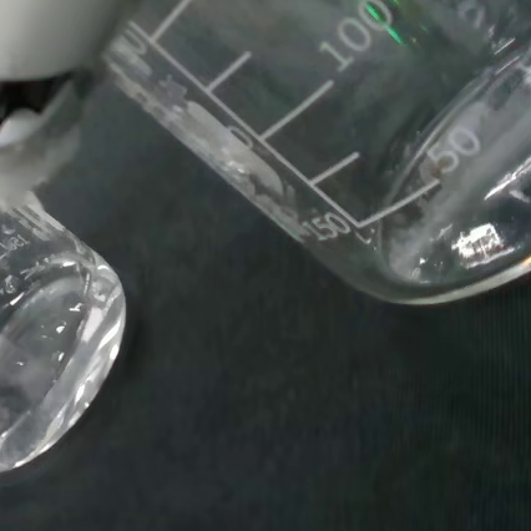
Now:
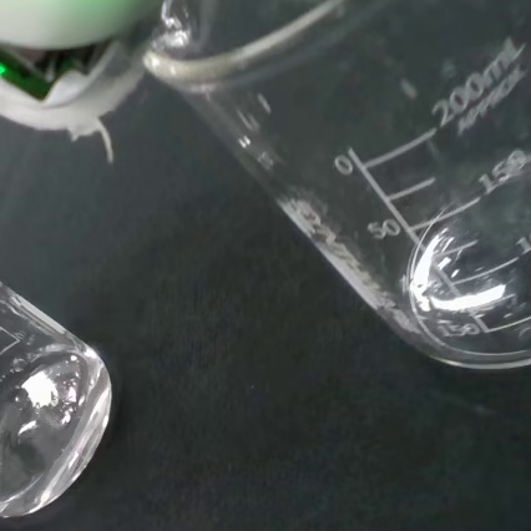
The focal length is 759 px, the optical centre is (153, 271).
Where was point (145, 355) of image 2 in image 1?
[171, 263]
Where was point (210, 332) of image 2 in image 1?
[260, 223]
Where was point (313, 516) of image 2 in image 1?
[432, 461]
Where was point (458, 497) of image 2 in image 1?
out of view
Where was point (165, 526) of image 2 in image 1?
[194, 482]
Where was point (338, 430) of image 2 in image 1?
[467, 331]
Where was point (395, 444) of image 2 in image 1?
out of view
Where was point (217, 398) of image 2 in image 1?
[271, 305]
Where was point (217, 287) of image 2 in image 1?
hidden
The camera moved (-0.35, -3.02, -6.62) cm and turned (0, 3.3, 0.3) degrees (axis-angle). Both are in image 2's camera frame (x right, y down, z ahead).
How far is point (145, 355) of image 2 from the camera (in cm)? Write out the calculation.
Same point in image 1: (171, 263)
Lens distortion: small
With the camera's turn undone = (171, 263) rotated by (0, -3.3, -0.3) degrees = (127, 263)
Parallax in y = 263 - 355 = -92 px
Pixels from centre = 263 - 271 = -8 px
Depth = (focal length * move down - pixels from centre * move ahead) / parallax = (759 * (-3.02) - (-8) * (-6.62)) / (-92) = (-2292.18 - 52.96) / (-92) = -2345.14 / (-92) = 25.5 cm
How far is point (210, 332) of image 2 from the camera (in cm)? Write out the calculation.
Same point in image 1: (260, 223)
Lens distortion: small
With the camera's turn undone = (260, 223) rotated by (0, -3.3, -0.3) degrees = (215, 223)
Parallax in y = 223 - 332 = -109 px
Pixels from centre = 223 - 271 = -48 px
Depth = (focal length * move down - pixels from centre * move ahead) / parallax = (759 * (-3.02) - (-48) * (-6.62)) / (-109) = (-2292.18 - 317.76) / (-109) = -2609.94 / (-109) = 23.9 cm
